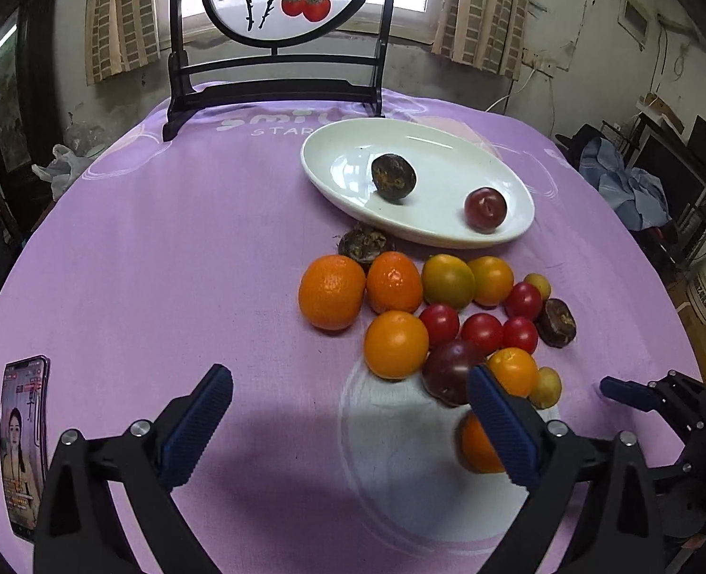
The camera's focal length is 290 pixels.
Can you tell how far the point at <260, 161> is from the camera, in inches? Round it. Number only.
12
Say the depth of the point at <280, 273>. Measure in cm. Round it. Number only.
21
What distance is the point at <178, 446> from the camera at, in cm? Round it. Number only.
6
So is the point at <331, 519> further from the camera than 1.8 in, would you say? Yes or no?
Yes
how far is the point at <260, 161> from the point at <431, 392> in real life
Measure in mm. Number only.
294
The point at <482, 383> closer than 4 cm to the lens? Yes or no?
No
